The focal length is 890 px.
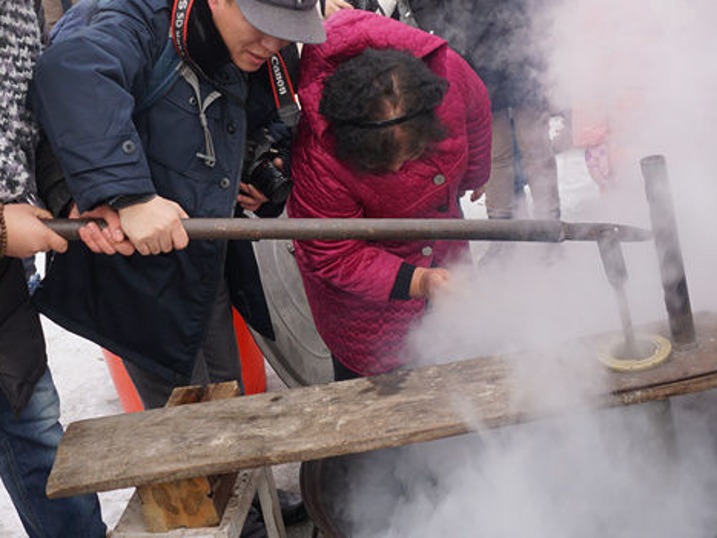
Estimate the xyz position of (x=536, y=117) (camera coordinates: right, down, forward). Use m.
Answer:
(1.00, -0.85, 4.95)

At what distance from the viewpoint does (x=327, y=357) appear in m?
3.91

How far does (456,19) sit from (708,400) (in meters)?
2.76

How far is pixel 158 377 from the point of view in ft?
9.95

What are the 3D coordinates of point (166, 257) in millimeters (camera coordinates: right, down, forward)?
(-586, -37, 2713)

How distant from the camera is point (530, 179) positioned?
518 cm

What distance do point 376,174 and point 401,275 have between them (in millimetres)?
352

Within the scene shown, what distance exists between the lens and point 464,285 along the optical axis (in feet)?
9.60

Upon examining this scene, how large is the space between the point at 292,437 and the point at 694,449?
1.20 meters

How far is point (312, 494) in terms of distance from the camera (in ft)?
7.95

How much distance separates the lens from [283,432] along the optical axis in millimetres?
2290

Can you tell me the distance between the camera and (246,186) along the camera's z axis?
2.95 m

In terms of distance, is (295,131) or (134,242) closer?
(134,242)

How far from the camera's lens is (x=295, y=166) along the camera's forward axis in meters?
2.95

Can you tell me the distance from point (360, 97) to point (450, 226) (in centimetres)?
49

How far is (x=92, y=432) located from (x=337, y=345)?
98cm

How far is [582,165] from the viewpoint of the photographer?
678cm

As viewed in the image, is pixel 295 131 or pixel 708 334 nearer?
pixel 708 334

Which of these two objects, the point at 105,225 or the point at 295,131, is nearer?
the point at 105,225

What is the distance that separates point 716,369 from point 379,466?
1066 millimetres

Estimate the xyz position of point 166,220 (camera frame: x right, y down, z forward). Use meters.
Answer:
(-0.51, -0.13, 2.38)
